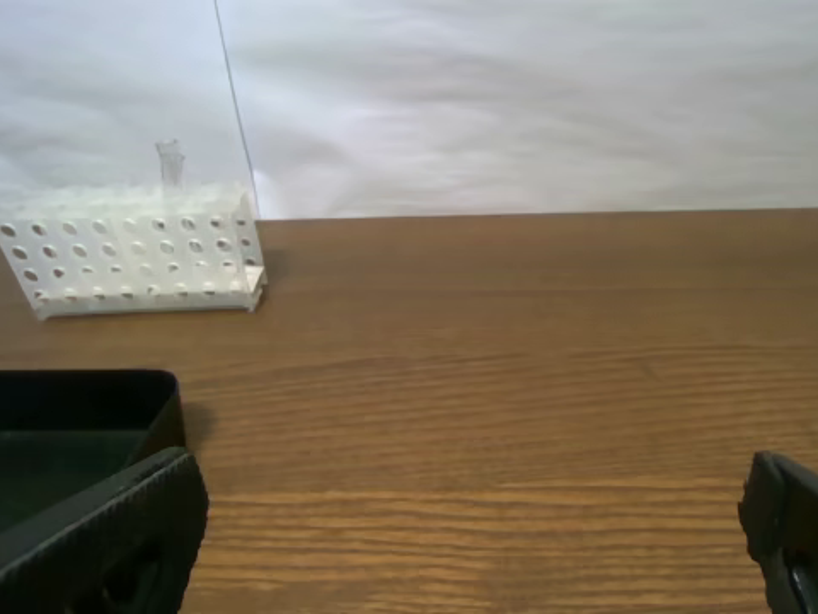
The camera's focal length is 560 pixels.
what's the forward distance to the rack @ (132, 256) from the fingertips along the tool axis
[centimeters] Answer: Approximately 33.6 centimeters
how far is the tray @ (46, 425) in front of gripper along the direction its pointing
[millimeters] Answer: Approximately 193 millimeters
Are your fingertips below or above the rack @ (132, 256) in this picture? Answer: Below
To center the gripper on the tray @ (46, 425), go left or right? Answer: Left
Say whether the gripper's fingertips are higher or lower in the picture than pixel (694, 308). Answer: Lower
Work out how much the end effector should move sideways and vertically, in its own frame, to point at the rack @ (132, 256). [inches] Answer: Left by 11.0 inches and down by 3.9 inches
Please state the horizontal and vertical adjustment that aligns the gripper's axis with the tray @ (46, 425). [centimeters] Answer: Left by 26.9 centimeters and down by 15.3 centimeters
